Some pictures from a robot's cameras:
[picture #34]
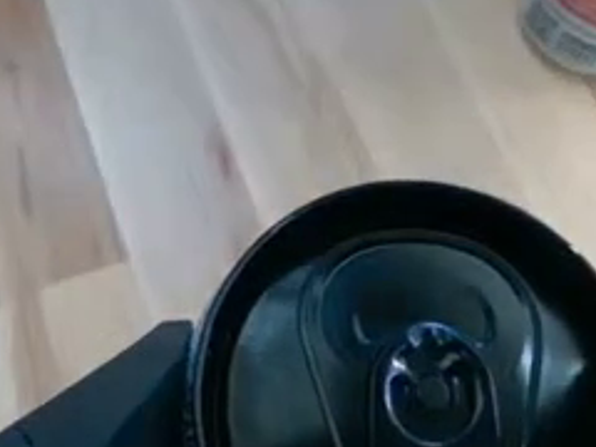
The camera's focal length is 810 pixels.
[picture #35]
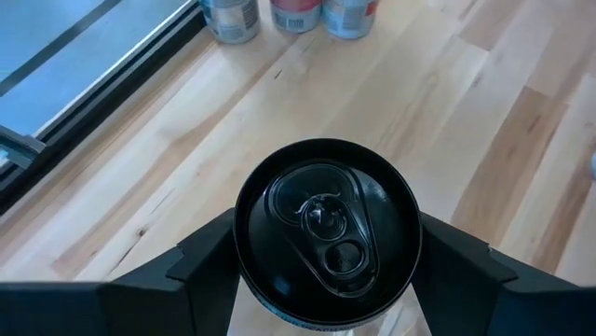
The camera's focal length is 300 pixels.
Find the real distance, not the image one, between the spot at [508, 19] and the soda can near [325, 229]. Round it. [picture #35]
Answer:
38 centimeters.
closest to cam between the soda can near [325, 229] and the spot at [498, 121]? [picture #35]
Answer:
The soda can near [325, 229].
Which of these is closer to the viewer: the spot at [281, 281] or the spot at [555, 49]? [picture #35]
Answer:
The spot at [281, 281].
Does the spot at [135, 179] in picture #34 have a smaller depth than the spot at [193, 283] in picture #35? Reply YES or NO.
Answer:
NO.
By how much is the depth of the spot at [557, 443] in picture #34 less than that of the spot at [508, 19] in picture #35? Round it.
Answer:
25 centimeters.
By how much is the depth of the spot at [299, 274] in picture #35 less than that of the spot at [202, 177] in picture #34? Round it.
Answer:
19 centimeters.
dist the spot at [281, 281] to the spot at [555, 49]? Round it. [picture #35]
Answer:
39 centimeters.
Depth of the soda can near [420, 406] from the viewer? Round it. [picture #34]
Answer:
9 centimeters.
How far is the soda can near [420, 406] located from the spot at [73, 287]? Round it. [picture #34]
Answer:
19 centimeters.
